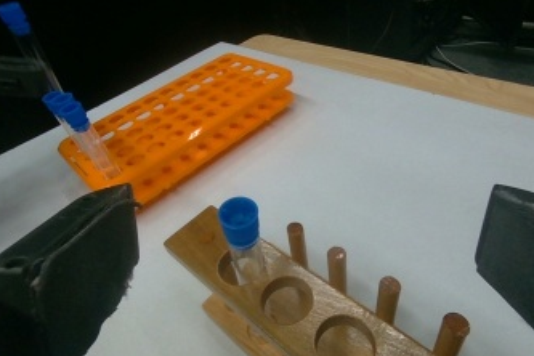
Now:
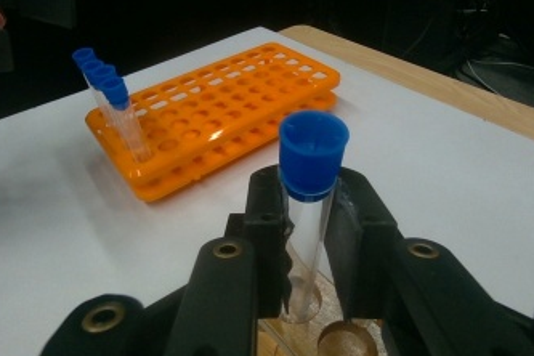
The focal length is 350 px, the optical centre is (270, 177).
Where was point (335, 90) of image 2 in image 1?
[291, 87]
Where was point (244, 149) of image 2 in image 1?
[210, 154]
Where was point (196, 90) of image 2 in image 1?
[159, 107]
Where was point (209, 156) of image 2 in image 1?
[176, 165]
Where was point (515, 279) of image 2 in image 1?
[467, 231]
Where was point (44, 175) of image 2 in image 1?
[26, 208]
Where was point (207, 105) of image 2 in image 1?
[170, 118]
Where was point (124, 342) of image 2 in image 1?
on the gripper
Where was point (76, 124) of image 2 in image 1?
[53, 155]
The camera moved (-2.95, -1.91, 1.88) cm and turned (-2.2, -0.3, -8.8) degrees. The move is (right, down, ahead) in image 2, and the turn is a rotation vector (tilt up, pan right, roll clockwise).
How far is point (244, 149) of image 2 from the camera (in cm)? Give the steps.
Same point in image 1: (210, 154)
Lens distortion: small
With the camera's turn undone = (210, 154) rotated by (2.2, 0.3, 8.8) degrees = (217, 132)
Shift in x = 217 - 244 = -27 px
Pixels from centre = 217 - 270 = -53 px
Depth = (focal length × move right - pixels from centre × move ahead) / shift = (350 × (-2.95) - (-53) × 1.88) / (-27) = (-1032.5 - (-99.64)) / (-27) = -932.86 / (-27) = 34.6 cm
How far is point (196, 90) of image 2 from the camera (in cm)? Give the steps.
Same point in image 1: (159, 107)
Lens distortion: small
With the camera's turn undone = (159, 107) rotated by (2.2, 0.3, 8.8) degrees = (173, 77)
Shift in x = 173 - 196 = -23 px
Pixels from centre = 173 - 270 = -97 px
Depth = (focal length × move right - pixels from centre × move ahead) / shift = (350 × (-2.95) - (-97) × 1.88) / (-23) = (-1032.5 - (-182.36)) / (-23) = -850.14 / (-23) = 37.0 cm
